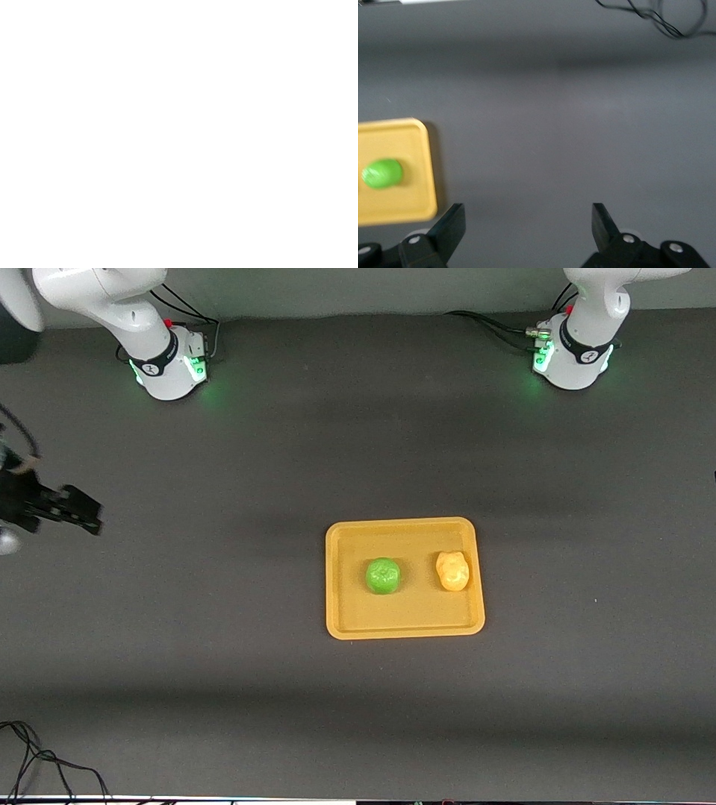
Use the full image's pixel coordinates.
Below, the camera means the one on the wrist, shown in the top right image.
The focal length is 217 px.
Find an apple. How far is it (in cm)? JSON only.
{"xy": [382, 173], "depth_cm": 52.3}
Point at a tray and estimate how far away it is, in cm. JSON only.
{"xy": [422, 167], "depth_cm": 58.5}
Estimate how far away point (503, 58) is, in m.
0.559
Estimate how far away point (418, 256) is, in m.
0.092
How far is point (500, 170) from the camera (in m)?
0.582
